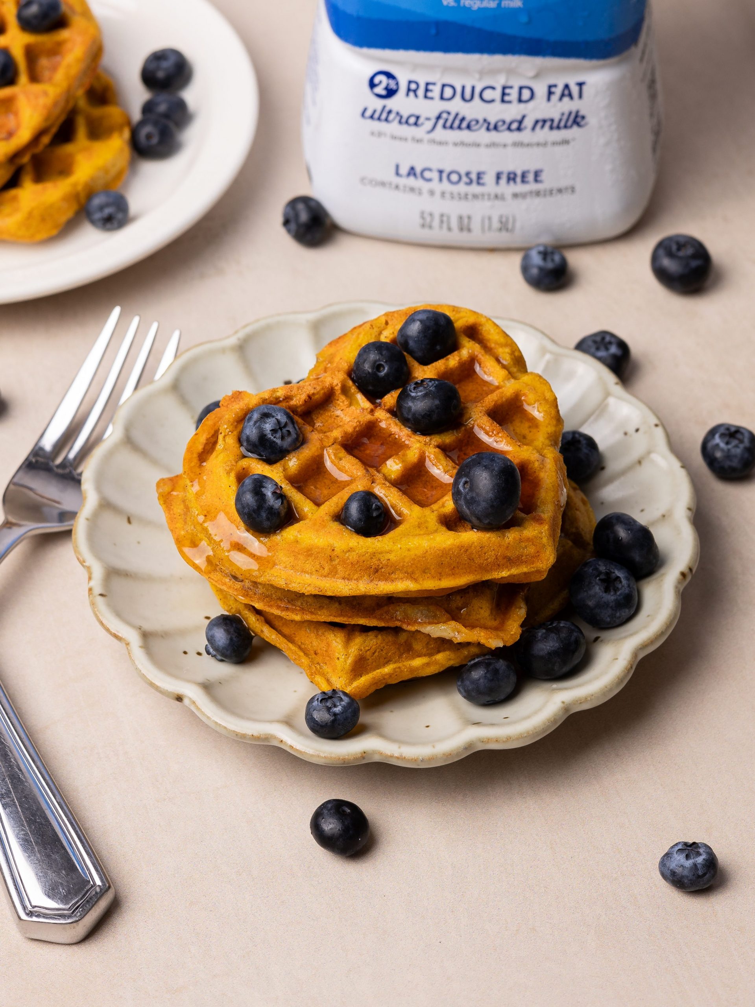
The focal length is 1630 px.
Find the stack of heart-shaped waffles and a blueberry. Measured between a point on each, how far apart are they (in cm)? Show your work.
Stack of heart-shaped waffles: pixel (424, 529), depth ≈ 39.1 cm
Blueberry: pixel (486, 489), depth ≈ 38.3 cm
Offset across the image ≈ 1.7 cm
Depth offset = 39.1 - 38.3 = 0.8 cm
Total distance = √(offset across the image² + depth offset²) = √(1.7² + 0.8²) = 1.9 cm
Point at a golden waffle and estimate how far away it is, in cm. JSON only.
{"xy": [427, 612], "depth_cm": 40.3}
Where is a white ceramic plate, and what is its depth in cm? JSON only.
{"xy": [270, 680], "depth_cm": 41.8}
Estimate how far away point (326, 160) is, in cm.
54.0
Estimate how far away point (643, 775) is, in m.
0.42
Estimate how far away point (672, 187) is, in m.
0.58
